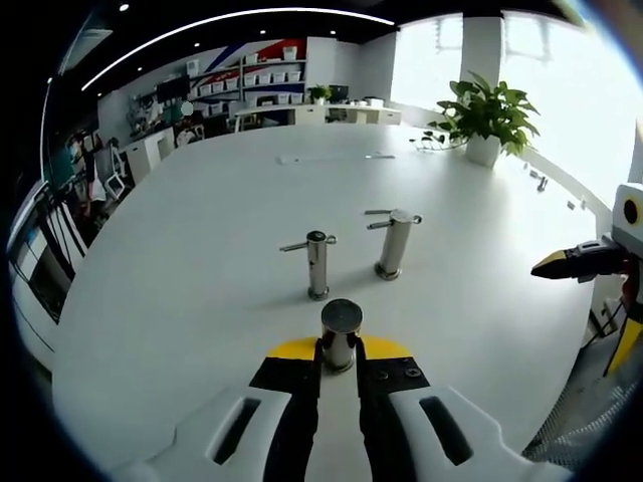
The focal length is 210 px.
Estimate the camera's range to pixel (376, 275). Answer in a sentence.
It's about 20.3 centimeters away.

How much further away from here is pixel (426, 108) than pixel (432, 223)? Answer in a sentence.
Pixel (426, 108) is farther by 242.0 centimeters.

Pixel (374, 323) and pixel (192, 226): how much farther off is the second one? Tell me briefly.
9.0 centimeters behind.

